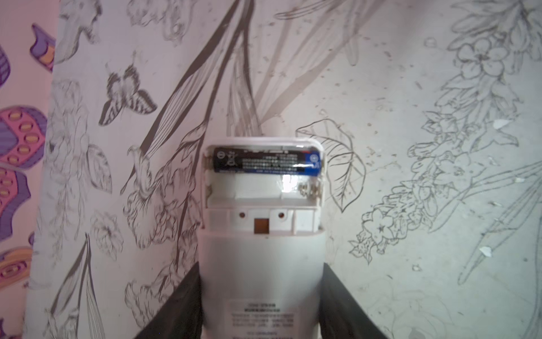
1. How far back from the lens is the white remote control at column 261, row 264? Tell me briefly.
Maybe 0.08 m.
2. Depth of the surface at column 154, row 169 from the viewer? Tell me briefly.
Looks like 0.21 m.
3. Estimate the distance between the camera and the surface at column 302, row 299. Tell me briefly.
I'd say 0.08 m.
